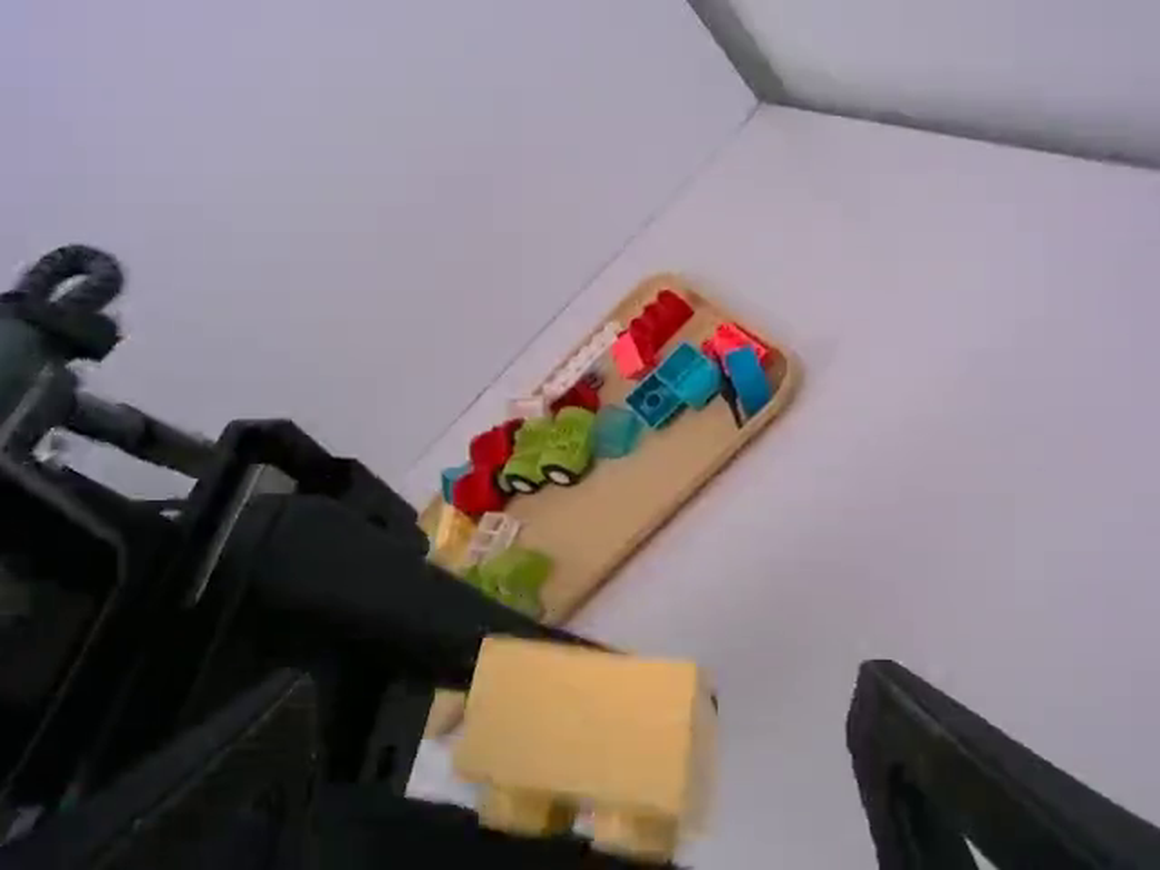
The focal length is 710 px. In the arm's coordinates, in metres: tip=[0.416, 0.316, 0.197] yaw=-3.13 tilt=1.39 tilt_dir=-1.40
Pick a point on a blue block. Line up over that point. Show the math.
Blue block: at (686, 370)
Where the gripper would land: (587, 703)
Gap right in the picture ≈ -0.076 m (measured parallel to the ground, though from here the point appears right of the landing spot)
Gap up in the picture ≈ 0.372 m
Picture right, in the arm's axes = (cos(yaw), sin(yaw)) = (cos(-3.13), sin(-3.13)) = (-1.000, -0.012)
Picture up, in the arm's axes = (-sin(yaw), cos(yaw)) = (0.012, -1.000)
Move = gap right * picture right + gap up * picture up = -0.076 * (-1.000, -0.012) + 0.372 * (0.012, -1.000) = (0.080, -0.371) m
Target = tip + move = (0.416, 0.316) + (0.080, -0.371) = (0.496, -0.055) m
Length of the move = sqrt(0.080^2 + (-0.371)^2) = 0.380 m
Already lined up (within 0.02 m)? 0.380 >= 0.02, so no
